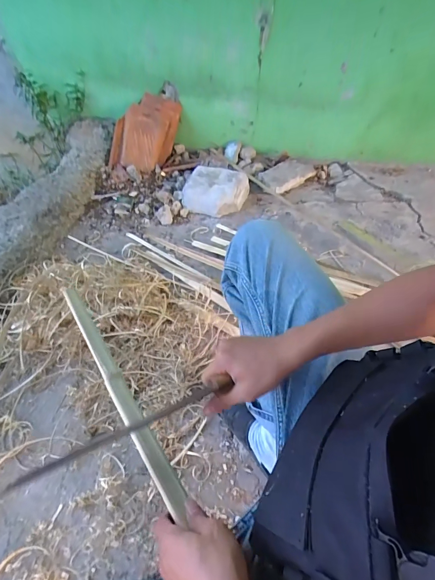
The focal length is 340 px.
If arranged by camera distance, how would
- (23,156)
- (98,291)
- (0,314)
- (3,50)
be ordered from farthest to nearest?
(23,156), (3,50), (0,314), (98,291)

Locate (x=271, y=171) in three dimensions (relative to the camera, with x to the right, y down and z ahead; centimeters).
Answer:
(23.1, -50.2, 144.7)

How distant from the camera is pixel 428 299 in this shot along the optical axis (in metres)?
0.398

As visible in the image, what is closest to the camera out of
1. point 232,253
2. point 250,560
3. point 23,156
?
point 250,560

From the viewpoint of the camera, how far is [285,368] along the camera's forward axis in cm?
41.3

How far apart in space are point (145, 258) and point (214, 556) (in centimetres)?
98.6

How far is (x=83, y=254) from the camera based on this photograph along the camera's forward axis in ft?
4.020

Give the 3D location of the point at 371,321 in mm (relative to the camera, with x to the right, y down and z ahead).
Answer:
(185, 37, 410)

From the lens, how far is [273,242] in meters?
0.585

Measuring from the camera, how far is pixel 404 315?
1.335ft

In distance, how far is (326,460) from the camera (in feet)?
0.931

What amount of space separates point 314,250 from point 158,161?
0.870 m

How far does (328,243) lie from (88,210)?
0.961 meters

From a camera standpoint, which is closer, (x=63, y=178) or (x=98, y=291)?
(x=98, y=291)

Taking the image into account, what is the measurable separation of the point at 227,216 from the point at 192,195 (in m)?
0.161

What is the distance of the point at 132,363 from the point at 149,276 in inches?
12.40

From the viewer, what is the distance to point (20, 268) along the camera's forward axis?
3.686 feet

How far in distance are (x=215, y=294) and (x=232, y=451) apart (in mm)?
448

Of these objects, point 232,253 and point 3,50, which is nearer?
point 232,253

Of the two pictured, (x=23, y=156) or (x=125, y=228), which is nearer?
(x=125, y=228)

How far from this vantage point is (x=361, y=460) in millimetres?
251

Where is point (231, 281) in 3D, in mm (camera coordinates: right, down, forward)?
(26, -15, 625)

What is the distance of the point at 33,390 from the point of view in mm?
877
